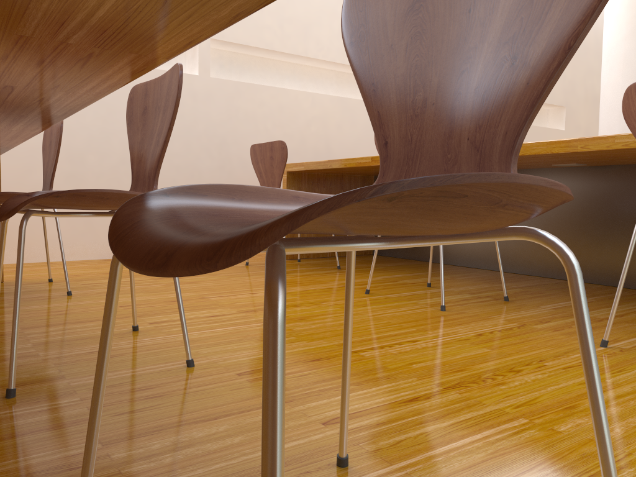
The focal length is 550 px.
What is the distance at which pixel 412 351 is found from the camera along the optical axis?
1.40 m

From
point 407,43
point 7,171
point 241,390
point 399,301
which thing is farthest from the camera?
point 7,171

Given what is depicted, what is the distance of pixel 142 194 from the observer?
565mm

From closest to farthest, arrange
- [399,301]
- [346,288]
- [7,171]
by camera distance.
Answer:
[346,288]
[399,301]
[7,171]

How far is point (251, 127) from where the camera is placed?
395cm

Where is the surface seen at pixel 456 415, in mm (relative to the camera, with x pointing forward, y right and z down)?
(981, 247, 316)

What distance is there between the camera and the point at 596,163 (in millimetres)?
2447

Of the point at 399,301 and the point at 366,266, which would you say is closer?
the point at 399,301

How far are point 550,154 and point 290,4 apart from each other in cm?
270

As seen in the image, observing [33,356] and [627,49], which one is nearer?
[33,356]

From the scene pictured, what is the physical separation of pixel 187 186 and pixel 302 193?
5.7 inches

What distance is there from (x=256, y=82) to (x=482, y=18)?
3817mm

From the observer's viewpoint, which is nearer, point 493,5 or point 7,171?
point 493,5

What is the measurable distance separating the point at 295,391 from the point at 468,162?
0.70 meters

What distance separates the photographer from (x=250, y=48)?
3977 mm

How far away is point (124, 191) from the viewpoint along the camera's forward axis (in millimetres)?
1156

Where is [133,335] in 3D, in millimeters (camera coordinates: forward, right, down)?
(1524, -511, 269)

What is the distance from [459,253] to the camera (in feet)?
10.7

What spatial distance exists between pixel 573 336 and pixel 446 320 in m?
0.38

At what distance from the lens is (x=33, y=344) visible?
1421 mm

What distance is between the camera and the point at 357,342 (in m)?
1.48

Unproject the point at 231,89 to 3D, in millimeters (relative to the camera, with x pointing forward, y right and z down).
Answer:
(3839, -604, -1041)

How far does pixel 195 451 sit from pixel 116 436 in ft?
0.48
